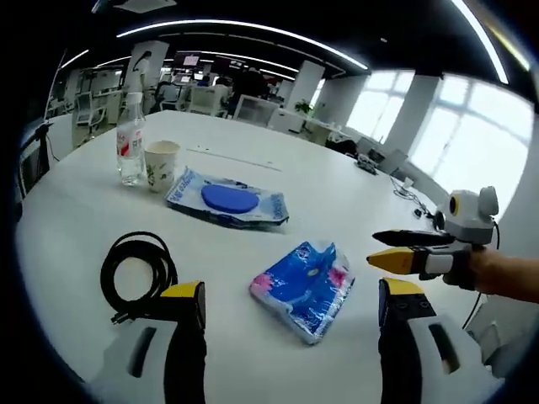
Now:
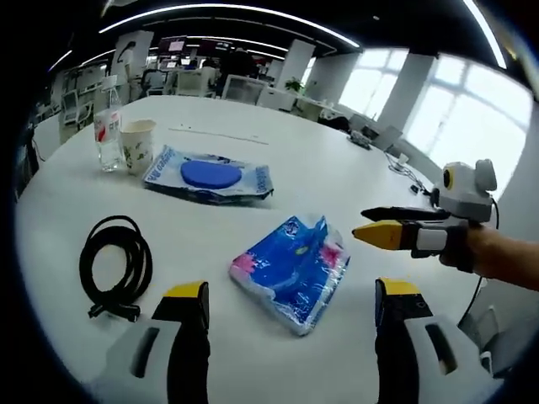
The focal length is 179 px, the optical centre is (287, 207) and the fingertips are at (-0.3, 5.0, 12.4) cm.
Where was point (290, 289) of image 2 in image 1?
[304, 304]
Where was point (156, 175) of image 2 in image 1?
[178, 195]
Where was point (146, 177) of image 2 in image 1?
[168, 196]
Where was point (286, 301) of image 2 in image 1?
[299, 315]
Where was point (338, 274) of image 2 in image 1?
[343, 293]
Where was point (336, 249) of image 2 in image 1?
[342, 271]
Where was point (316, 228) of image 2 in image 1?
[326, 253]
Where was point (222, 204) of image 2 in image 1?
[242, 228]
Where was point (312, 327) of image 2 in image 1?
[321, 337]
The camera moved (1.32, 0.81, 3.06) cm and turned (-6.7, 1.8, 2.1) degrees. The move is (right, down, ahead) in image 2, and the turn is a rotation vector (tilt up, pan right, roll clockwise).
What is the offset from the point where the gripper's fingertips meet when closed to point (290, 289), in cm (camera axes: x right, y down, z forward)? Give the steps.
Same point in image 1: (304, 304)
Lens distortion: too large to triangulate
Depth ≈ 15.6 cm
Right of the camera ≈ 0.2 cm
Down from the camera ≈ 7.7 cm
From the fingertips = (right, down, depth) − fingertips = (0.2, 7.7, 15.6) − (-0.3, 5.0, 12.4) = (0.5, 2.7, 3.2) cm
Between the fingers? no
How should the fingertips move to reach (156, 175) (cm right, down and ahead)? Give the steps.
Same point in image 1: (178, 195)
Lens distortion: too large to triangulate
Depth ≈ 22.7 cm
Right of the camera ≈ -21.2 cm
Down from the camera ≈ -5.2 cm
From the fingertips = (right, down, depth) − fingertips = (-21.2, -5.2, 22.7) − (-0.3, 5.0, 12.4) = (-20.9, -10.2, 10.3) cm
Between the fingers? no
